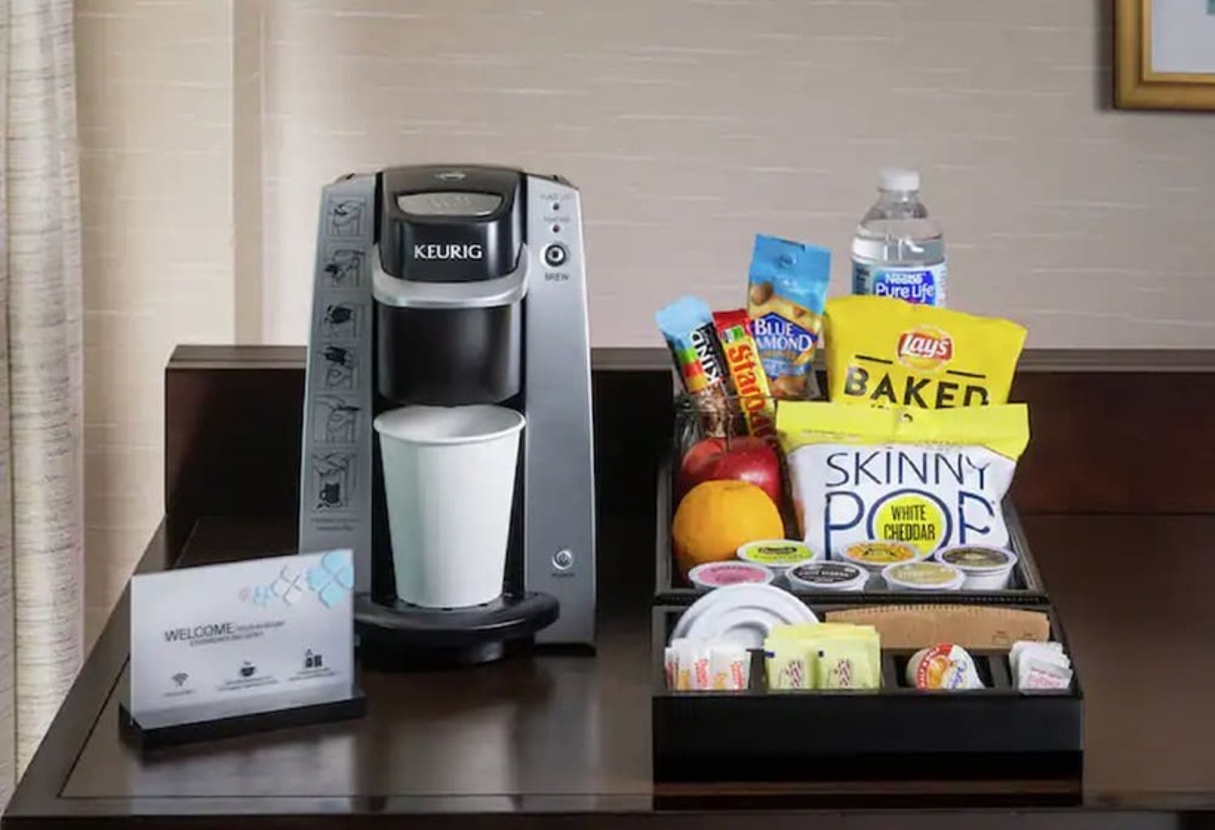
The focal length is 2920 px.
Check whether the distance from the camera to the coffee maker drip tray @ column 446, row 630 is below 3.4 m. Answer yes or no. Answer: Yes
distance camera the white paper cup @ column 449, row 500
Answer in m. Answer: 1.67
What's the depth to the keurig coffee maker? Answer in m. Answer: 1.67
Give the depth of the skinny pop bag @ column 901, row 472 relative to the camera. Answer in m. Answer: 1.76
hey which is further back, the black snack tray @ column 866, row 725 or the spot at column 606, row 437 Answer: spot at column 606, row 437
